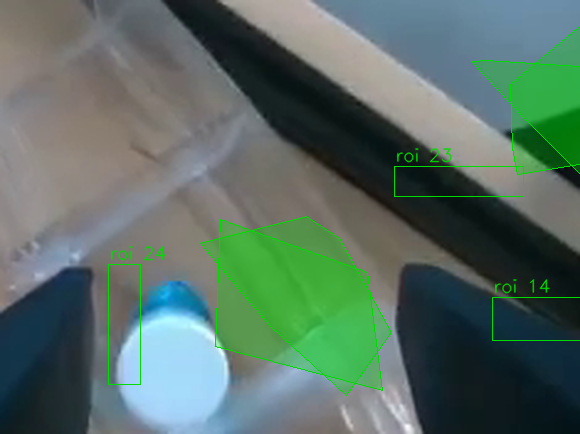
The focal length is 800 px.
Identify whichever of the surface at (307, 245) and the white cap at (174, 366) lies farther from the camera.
Given the surface at (307, 245) and the white cap at (174, 366), the farther one from the lens is the surface at (307, 245).
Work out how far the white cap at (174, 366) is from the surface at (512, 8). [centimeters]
A string stretched from the white cap at (174, 366) to the surface at (512, 8) would measure 98 cm.
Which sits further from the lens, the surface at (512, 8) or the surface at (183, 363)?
Of the surface at (183, 363) and the surface at (512, 8), the more remote from the camera is the surface at (512, 8).
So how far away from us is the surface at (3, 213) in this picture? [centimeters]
In camera coordinates, the surface at (3, 213) has a depth of 25 cm.
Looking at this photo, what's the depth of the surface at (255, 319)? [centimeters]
Seen from the camera, the surface at (255, 319) lies at a depth of 26 cm.
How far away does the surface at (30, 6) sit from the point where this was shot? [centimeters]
From the viewpoint of this photo, the surface at (30, 6) is 25 cm away.
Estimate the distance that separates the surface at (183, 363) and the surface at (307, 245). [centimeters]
The distance of the surface at (183, 363) from the surface at (307, 245) is about 11 cm.
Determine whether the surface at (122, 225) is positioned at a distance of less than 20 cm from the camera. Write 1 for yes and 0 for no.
0
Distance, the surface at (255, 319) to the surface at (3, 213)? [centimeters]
The estimated distance from the surface at (3, 213) to the surface at (255, 319) is 9 cm.
